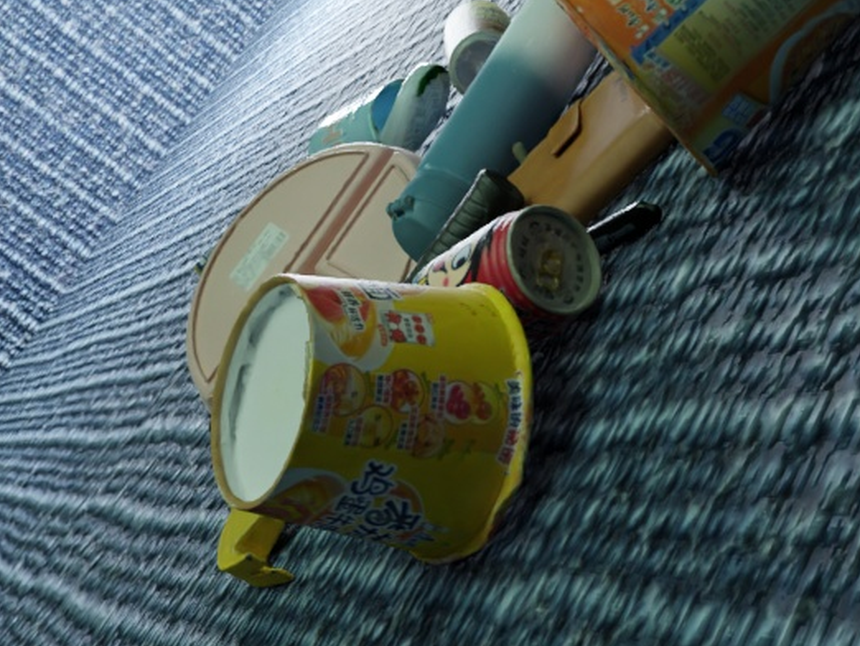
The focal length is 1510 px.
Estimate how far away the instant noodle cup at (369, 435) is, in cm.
71.5
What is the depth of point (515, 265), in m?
0.763
